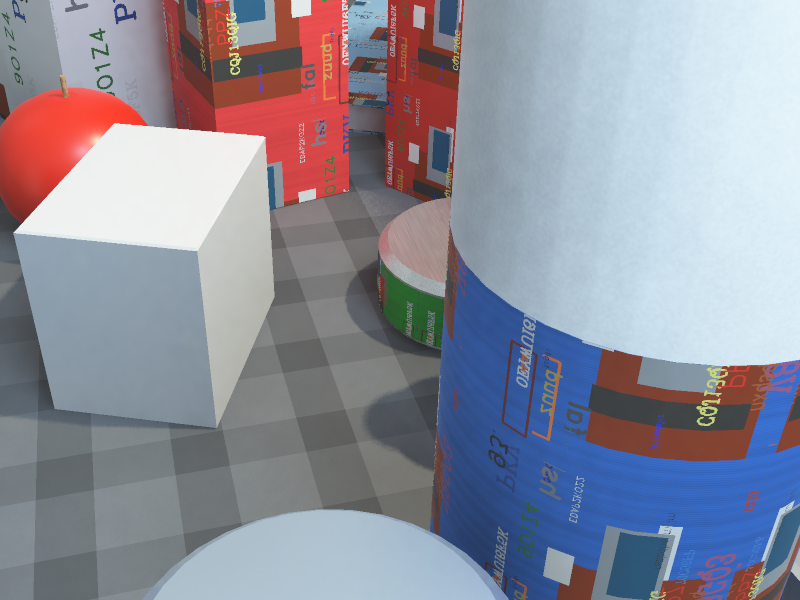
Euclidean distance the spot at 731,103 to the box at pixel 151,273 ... 0.239 m
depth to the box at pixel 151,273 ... 0.334 m
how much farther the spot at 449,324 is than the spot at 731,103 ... 0.066 m
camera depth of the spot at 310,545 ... 0.185 m
